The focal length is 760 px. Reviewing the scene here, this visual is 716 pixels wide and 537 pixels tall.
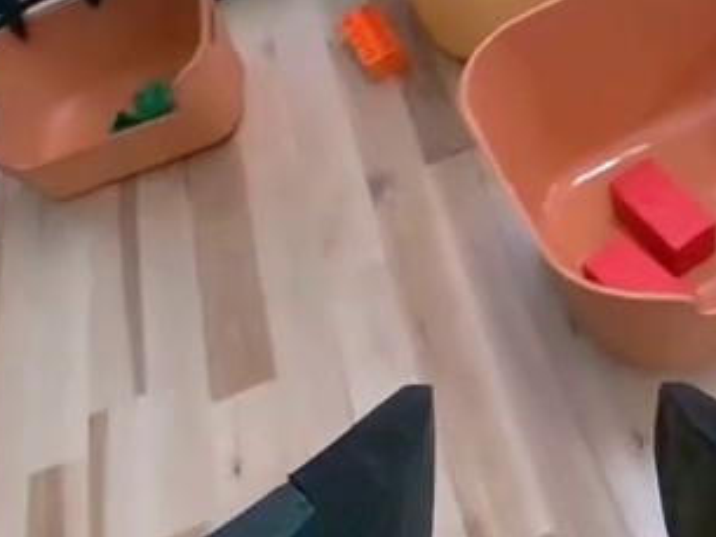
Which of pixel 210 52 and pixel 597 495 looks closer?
pixel 597 495

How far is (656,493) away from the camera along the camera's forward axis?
1.175ft

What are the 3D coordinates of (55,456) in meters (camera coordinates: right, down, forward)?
(-0.193, 0.122, 0.515)

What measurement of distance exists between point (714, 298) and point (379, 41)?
1.058 feet

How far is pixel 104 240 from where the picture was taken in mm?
608

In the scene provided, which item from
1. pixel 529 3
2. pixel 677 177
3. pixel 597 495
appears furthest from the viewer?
pixel 529 3

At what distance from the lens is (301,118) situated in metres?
0.600

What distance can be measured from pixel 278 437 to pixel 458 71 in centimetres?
29.5

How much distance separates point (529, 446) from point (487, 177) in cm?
19.0

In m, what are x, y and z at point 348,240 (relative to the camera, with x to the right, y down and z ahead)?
(-0.004, -0.019, 0.518)

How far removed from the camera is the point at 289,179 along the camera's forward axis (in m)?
0.569

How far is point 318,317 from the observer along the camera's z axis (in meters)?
0.494

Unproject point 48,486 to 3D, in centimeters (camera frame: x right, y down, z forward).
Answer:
(-19.3, 13.8, 50.3)

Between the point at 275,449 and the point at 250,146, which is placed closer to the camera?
the point at 275,449

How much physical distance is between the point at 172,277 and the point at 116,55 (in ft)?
0.794

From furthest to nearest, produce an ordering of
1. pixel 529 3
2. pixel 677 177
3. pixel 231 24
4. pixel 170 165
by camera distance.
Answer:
pixel 231 24, pixel 170 165, pixel 529 3, pixel 677 177

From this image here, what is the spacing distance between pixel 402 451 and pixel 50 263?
58.5 centimetres

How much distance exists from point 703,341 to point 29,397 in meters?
0.443

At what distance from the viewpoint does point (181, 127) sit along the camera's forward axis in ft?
1.945

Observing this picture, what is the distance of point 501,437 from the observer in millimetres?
405

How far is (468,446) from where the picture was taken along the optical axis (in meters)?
0.410

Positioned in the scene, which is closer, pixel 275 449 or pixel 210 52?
pixel 275 449

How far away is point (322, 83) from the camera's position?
0.613m
